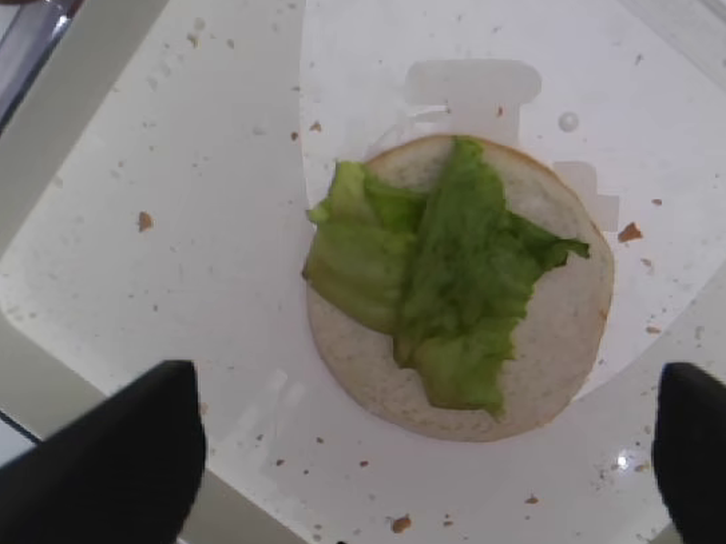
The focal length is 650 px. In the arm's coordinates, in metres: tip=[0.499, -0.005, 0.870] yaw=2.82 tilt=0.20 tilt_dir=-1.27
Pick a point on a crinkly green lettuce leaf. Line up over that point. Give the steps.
Crinkly green lettuce leaf: at (433, 273)
Spot straight below the gripper: (455, 296)
Gap right in the picture: about -0.006 m
Gap up in the picture: about 0.008 m
Picture right, in the arm's axes = (cos(yaw), sin(yaw)) = (cos(2.82), sin(2.82)) = (-0.949, 0.316)
Picture up, in the arm's axes = (-sin(yaw), cos(yaw)) = (-0.316, -0.949)
Move = gap right * picture right + gap up * picture up = -0.006 * (-0.949, 0.316) + 0.008 * (-0.316, -0.949) = (0.003, -0.009) m
New position = tip + move = (0.499, -0.005) + (0.003, -0.009) = (0.502, -0.014) m
Distance to move = sqrt(0.003^2 + (-0.009)^2) = 0.009 m
Lined up already (within 0.02 m)? 0.009 < 0.02, so yes
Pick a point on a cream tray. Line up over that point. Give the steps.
Cream tray: at (173, 173)
Spot straight below the gripper: (455, 296)
Gap right in the picture: about -0.092 m
Gap up in the picture: about 0.030 m
Picture right, in the arm's axes = (cos(yaw), sin(yaw)) = (cos(2.82), sin(2.82)) = (-0.949, 0.316)
Picture up, in the arm's axes = (-sin(yaw), cos(yaw)) = (-0.316, -0.949)
Move = gap right * picture right + gap up * picture up = -0.092 * (-0.949, 0.316) + 0.030 * (-0.316, -0.949) = (0.078, -0.058) m
New position = tip + move = (0.499, -0.005) + (0.078, -0.058) = (0.577, -0.063) m
Distance to move = sqrt(0.078^2 + (-0.058)^2) = 0.097 m
Lined up already (within 0.02 m)? 0.097 >= 0.02, so no
